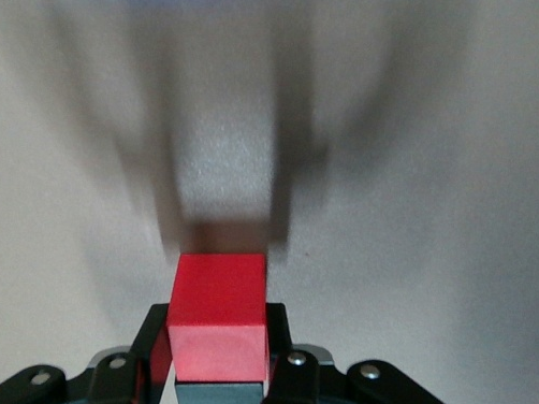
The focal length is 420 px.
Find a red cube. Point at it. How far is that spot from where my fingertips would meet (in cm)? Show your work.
Where the fingertips would meet: at (217, 325), depth ≈ 16.4 cm
Red cube: at (217, 308), depth ≈ 14.2 cm
Ahead = object depth - fingertip depth = 14.2 - 16.4 = -2.2 cm
Right of the fingertips ≈ 0.1 cm
Down from the fingertips ≈ -1.4 cm
Distance = √(ahead² + right² + down²) = √((-2.2)² + 0.1² + (-1.4)²) = 2.6 cm
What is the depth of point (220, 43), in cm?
13.0
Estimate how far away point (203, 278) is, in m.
0.155
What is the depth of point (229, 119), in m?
0.143
